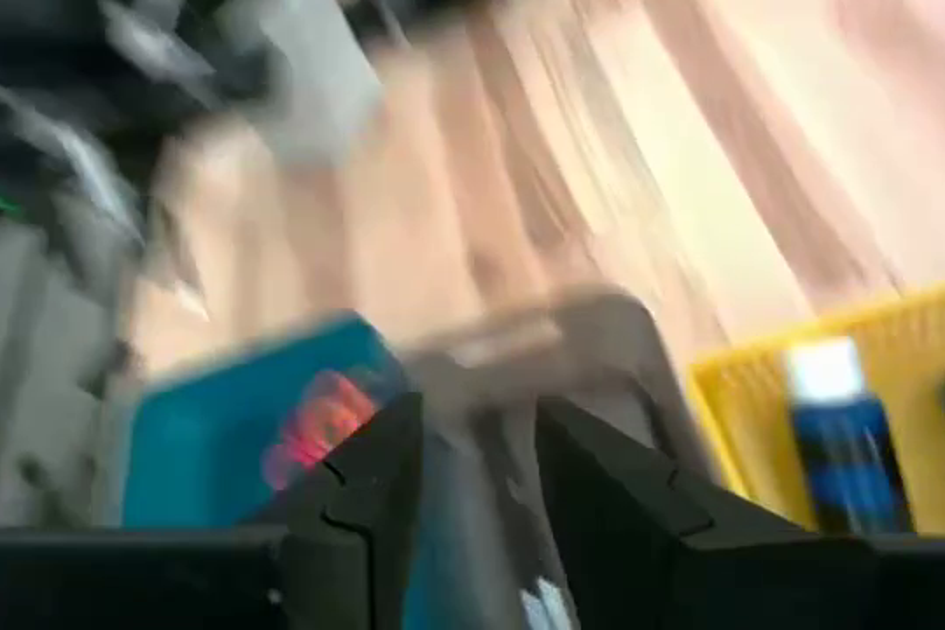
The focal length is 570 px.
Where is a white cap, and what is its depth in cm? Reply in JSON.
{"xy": [821, 361], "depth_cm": 23.0}
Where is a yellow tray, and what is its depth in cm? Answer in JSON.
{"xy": [919, 333], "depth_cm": 24.4}
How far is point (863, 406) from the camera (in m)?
0.221
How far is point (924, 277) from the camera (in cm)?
28.6
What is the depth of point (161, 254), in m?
0.539
